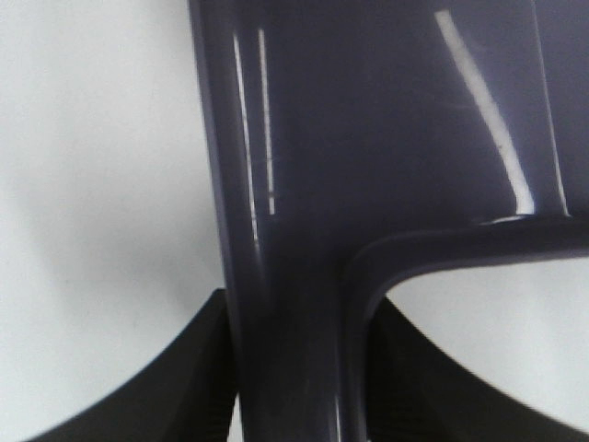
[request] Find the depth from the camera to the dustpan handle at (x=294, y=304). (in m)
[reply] In camera coordinates, the dustpan handle at (x=294, y=304) has a depth of 0.135 m.
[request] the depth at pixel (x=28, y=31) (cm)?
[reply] The estimated depth of pixel (x=28, y=31) from the camera is 14.1 cm.
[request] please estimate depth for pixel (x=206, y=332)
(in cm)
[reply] From the lens, pixel (x=206, y=332) is about 9.3 cm away.
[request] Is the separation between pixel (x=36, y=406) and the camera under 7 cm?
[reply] No
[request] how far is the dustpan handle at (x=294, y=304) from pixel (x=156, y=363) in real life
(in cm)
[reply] The distance from pixel (x=156, y=363) to the dustpan handle at (x=294, y=304) is 5.8 cm.
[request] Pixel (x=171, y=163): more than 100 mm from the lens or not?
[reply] Yes
